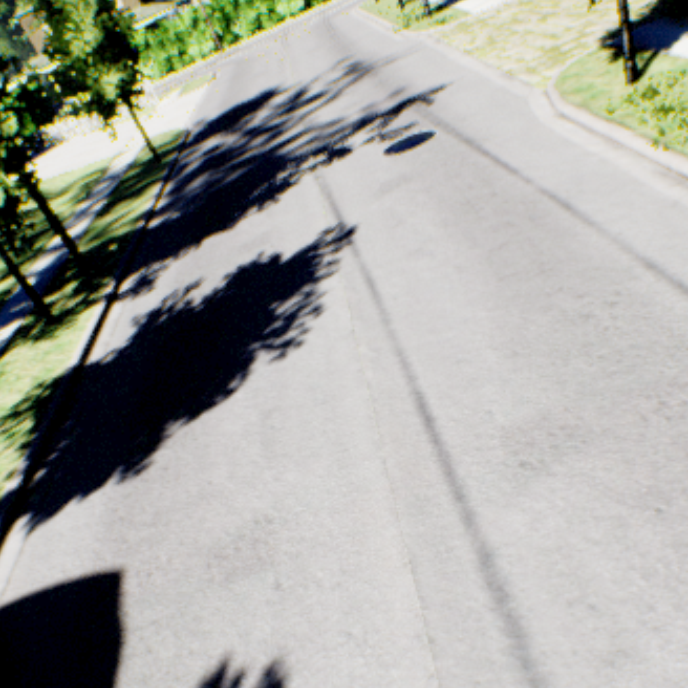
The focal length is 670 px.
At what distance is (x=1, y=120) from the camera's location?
11.0 meters

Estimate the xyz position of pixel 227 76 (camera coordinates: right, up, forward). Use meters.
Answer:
(-6.20, 14.10, 39.48)

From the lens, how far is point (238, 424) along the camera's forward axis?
294 inches

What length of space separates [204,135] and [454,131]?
47.1 feet

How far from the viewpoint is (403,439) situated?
607 centimetres

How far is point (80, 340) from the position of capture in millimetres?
11669

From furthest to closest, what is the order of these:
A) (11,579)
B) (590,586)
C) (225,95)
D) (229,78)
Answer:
(229,78), (225,95), (11,579), (590,586)

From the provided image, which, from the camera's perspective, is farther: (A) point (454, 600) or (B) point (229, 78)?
(B) point (229, 78)

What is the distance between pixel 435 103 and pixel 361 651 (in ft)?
46.3

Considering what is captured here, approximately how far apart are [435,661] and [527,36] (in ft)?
56.9

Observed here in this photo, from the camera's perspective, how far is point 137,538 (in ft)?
21.0

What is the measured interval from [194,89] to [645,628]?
4073 centimetres

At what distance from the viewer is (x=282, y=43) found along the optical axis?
43.2 meters

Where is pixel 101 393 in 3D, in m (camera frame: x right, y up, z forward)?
(-3.44, -0.76, 9.76)

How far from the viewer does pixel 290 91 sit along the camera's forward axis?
1037 inches

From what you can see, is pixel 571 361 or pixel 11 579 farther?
pixel 11 579

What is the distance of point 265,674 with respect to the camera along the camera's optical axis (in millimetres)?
4412

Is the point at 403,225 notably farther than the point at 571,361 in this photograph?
Yes

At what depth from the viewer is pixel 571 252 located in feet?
25.7

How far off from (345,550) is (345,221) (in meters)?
7.62

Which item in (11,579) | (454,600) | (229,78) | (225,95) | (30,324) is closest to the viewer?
(454,600)

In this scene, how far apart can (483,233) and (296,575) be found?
5699mm

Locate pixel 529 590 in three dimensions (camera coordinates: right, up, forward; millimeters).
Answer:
(1223, -1625, 4165)
